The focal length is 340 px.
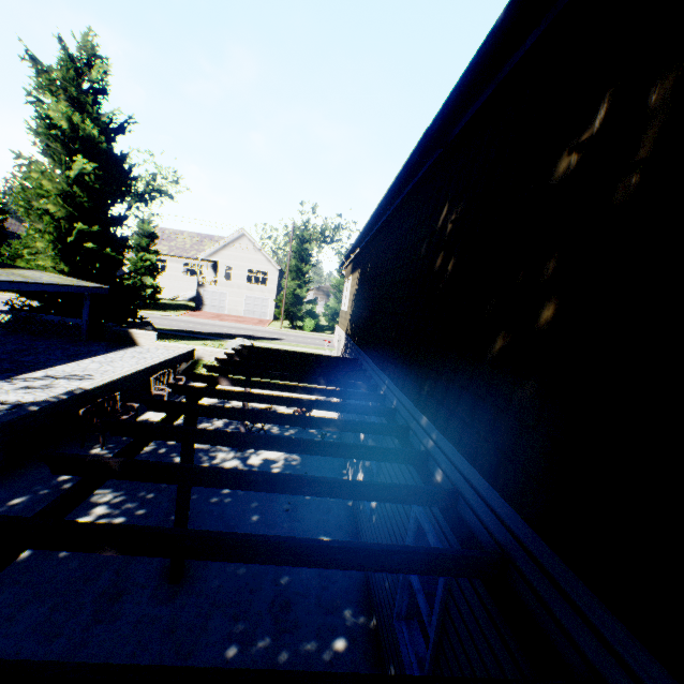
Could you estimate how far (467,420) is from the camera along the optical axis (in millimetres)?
3065

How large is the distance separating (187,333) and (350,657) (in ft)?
79.0

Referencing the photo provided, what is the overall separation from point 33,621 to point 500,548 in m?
6.08

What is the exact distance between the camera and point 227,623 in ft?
16.1

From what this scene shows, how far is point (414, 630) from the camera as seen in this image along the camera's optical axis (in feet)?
13.3

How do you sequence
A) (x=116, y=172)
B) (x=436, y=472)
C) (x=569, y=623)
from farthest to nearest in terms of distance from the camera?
(x=116, y=172), (x=436, y=472), (x=569, y=623)

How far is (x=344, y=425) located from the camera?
4555 millimetres

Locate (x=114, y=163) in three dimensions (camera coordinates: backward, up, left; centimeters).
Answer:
(-1775, 924, 1179)

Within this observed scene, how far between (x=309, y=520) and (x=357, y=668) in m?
3.09

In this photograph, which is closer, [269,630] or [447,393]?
[447,393]

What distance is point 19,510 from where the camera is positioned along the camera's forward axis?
6.55 m

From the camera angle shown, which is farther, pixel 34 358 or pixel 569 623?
pixel 34 358

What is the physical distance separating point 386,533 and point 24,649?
475 centimetres

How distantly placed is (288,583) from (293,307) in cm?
3687

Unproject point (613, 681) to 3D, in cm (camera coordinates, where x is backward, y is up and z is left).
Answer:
(-148, -146, -117)

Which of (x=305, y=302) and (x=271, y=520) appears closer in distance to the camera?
(x=271, y=520)

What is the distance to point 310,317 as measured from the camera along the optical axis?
132ft

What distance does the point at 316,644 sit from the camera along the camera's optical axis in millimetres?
4767

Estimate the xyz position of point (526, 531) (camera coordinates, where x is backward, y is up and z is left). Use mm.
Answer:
(-2133, -1176, -1150)

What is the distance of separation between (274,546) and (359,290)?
34.3 ft

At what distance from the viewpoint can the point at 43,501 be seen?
691cm

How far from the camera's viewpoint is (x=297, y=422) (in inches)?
177

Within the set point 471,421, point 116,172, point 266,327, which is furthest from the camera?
point 266,327
